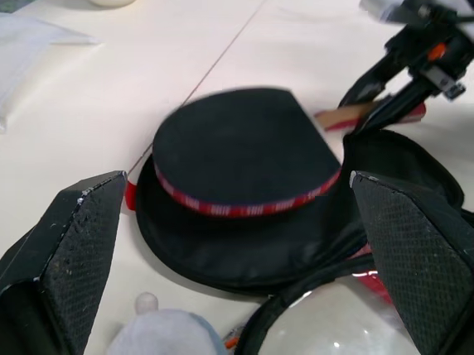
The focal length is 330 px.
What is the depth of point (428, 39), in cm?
24.4
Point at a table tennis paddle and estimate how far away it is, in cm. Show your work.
Position in the image: (239, 152)
Edge pixels: (153, 152), (331, 152)
Apparent size = 331 − 153 = 178 px
Physical size ≈ 14.7 cm
Depth = focal length × physical size / apparent size = 330 × 14.7 / 178 = 27.3 cm
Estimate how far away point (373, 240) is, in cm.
8.9
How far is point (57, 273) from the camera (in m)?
0.061
